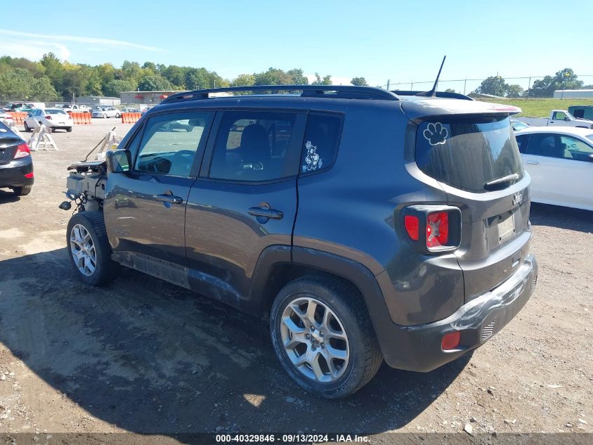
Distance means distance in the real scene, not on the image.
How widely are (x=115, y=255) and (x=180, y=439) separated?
241cm

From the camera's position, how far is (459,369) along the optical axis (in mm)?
3554

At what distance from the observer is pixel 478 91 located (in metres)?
37.4

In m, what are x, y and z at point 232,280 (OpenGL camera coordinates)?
(-0.49, -0.44, -3.58)

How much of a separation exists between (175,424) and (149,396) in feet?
1.25

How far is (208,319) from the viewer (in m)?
4.32

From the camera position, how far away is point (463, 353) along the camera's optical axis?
2854 mm

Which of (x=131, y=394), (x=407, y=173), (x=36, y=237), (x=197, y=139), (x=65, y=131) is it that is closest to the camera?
(x=407, y=173)

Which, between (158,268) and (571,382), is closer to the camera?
(571,382)

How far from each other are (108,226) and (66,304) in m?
0.85

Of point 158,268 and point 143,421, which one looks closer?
point 143,421

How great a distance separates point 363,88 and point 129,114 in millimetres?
45558

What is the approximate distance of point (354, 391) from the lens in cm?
306

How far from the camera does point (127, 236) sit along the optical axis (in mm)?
4464

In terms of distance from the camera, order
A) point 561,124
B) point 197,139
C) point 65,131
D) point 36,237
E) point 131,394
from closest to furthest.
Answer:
1. point 131,394
2. point 197,139
3. point 36,237
4. point 561,124
5. point 65,131

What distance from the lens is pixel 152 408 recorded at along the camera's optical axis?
310cm

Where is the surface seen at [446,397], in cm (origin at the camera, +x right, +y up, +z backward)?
(102, -119, -323)

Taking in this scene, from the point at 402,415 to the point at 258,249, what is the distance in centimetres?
143

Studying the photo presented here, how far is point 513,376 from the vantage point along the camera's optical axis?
11.4 ft

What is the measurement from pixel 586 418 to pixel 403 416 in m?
1.16

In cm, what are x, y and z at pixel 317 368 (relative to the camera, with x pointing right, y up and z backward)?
(14, -98, -319)

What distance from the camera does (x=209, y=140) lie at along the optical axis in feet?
12.3

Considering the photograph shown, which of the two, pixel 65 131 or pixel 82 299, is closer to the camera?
pixel 82 299
